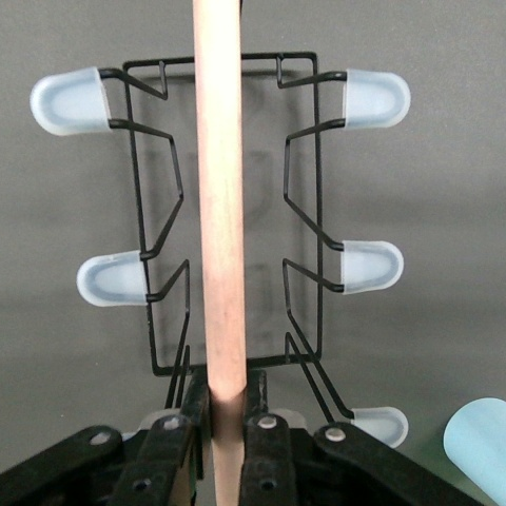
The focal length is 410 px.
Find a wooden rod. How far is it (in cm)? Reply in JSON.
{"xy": [216, 16], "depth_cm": 11.4}
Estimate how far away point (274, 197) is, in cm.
32.0
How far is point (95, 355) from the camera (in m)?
0.331
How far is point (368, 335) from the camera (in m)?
0.351
